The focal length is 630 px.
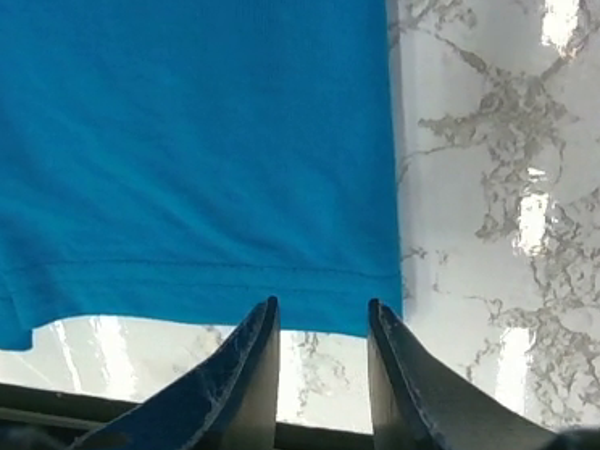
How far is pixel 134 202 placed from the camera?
7.32 inches

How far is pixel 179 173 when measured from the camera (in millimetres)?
178

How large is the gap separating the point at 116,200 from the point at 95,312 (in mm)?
45

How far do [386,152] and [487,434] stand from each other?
3.83 inches

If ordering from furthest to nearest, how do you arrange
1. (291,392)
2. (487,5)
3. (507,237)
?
(291,392) → (507,237) → (487,5)

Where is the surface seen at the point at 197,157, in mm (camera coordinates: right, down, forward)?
(-28, -18, 174)

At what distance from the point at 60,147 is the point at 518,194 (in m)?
0.128

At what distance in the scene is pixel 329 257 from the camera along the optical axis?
18.0 cm

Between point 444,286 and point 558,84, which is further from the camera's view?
point 444,286

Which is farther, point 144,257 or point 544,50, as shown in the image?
point 144,257

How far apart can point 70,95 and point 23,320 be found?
84 mm

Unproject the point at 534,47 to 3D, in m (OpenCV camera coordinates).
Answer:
(0.054, -0.041, 0.142)

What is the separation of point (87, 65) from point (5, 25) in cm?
2.4

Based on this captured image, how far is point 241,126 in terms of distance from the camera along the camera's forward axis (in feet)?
0.547

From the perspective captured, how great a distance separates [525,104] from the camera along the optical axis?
0.148 metres

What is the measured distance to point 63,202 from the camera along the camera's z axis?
192 mm

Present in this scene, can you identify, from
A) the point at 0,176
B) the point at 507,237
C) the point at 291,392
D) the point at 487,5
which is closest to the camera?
the point at 487,5

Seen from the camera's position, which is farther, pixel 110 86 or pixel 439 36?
pixel 110 86

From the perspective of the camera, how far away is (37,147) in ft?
0.607

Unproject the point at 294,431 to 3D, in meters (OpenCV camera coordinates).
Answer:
(-0.002, 0.074, 0.226)

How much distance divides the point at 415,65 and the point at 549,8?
0.105ft

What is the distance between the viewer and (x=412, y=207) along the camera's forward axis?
0.554 ft

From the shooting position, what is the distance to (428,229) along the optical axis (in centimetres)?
17.1
